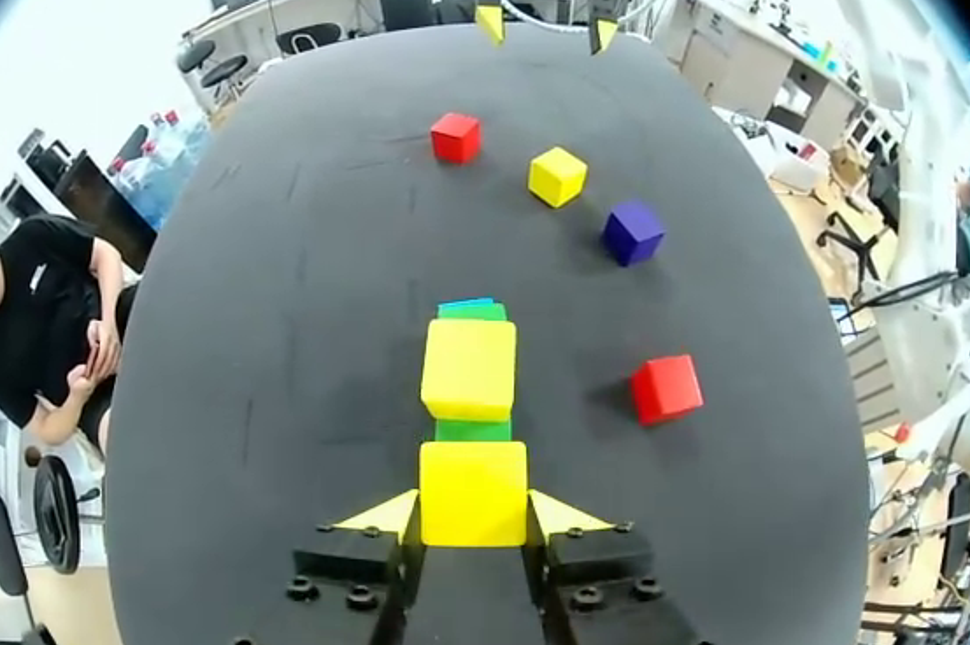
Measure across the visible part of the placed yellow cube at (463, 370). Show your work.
Real span ≈ 3.1 cm
Endpoints: (424, 368), (515, 373)
Span in the image = √((515 − 424)² + (373 − 368)²) = 91 px
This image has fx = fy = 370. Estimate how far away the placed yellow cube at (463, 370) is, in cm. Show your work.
Distance from the camera = focal length × real span ÷ span in the image = 370 × 3.1 ÷ 91 = 12.6 cm
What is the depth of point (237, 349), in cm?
23.1
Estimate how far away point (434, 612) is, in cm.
16.9
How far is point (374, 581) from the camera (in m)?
0.07
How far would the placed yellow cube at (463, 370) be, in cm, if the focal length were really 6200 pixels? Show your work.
Distance from the camera = focal length × real span ÷ span in the image = 6200 × 3.1 ÷ 91 = 211.2 cm
